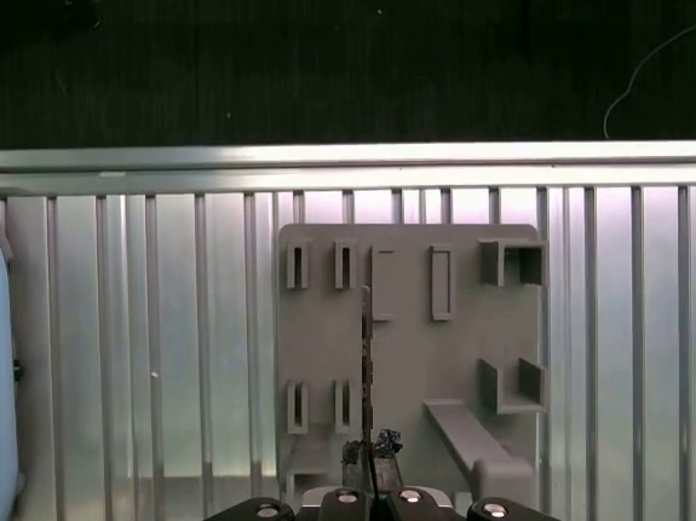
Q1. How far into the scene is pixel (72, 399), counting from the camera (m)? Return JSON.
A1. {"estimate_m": 0.378}

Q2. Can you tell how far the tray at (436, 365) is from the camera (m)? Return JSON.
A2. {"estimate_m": 0.384}

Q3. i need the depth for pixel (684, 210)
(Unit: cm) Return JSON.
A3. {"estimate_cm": 40.0}

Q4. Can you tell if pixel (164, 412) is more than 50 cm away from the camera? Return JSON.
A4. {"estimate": false}

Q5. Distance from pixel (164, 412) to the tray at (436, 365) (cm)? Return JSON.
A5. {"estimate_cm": 22.2}

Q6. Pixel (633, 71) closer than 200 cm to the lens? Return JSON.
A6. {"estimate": true}

